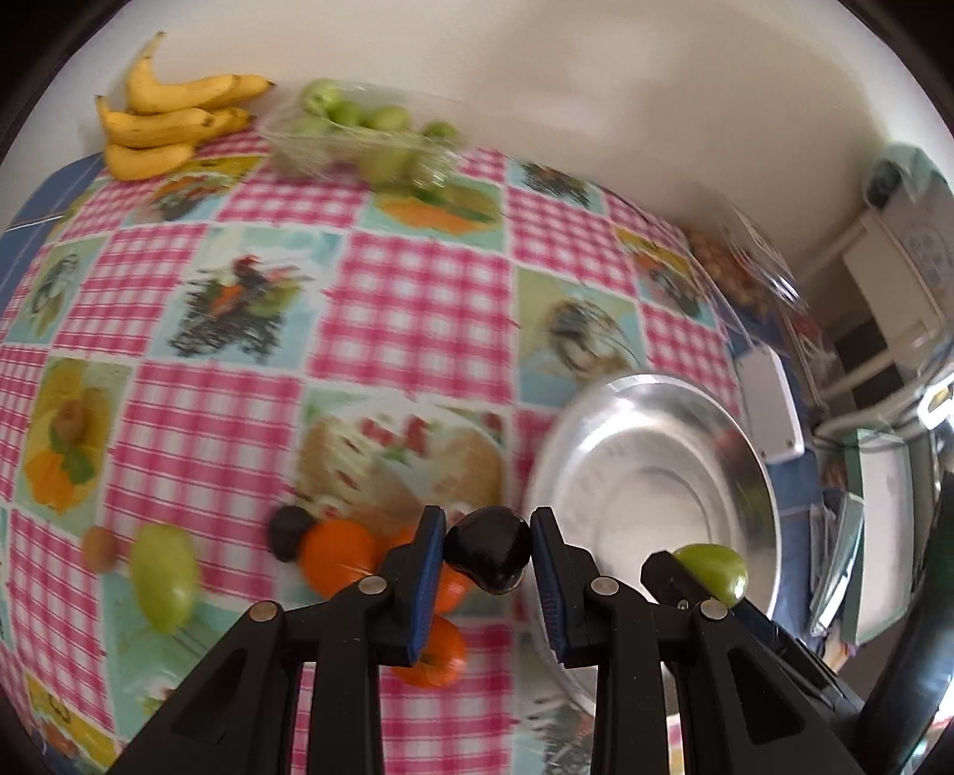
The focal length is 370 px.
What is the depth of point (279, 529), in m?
0.139
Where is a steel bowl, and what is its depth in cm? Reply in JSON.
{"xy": [734, 442], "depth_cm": 23.7}
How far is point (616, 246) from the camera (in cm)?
31.9
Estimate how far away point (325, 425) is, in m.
0.178
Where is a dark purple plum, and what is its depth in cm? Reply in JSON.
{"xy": [489, 552], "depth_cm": 10.6}
